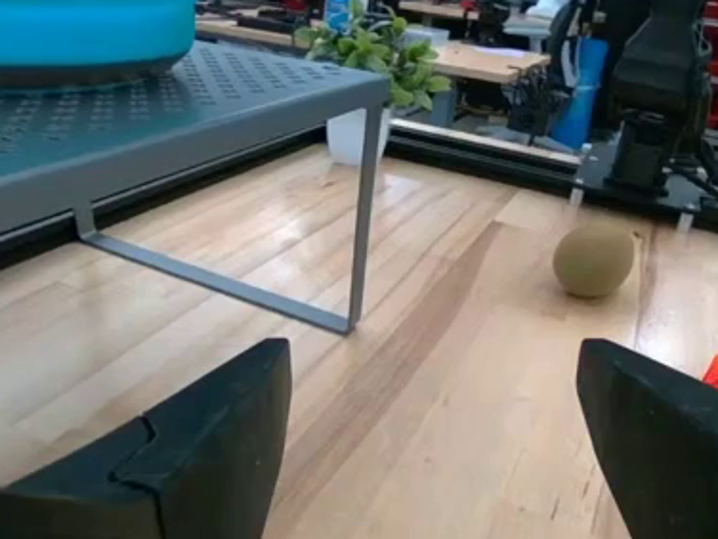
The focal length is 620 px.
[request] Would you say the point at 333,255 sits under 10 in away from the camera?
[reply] no
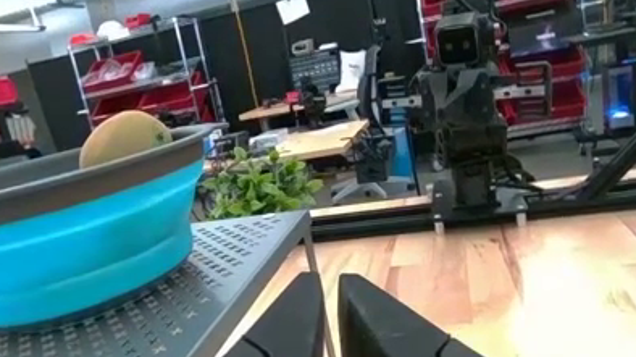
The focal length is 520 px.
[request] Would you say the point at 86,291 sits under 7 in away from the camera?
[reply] no
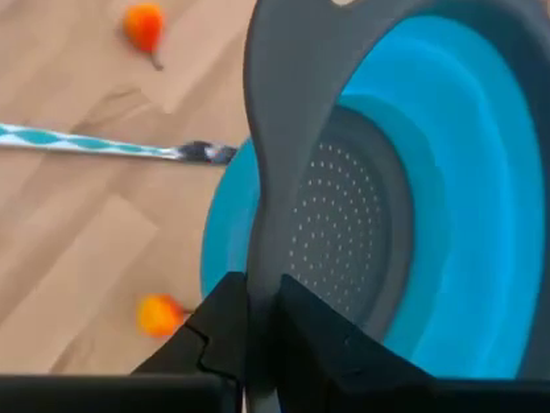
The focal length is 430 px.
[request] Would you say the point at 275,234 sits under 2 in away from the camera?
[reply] no
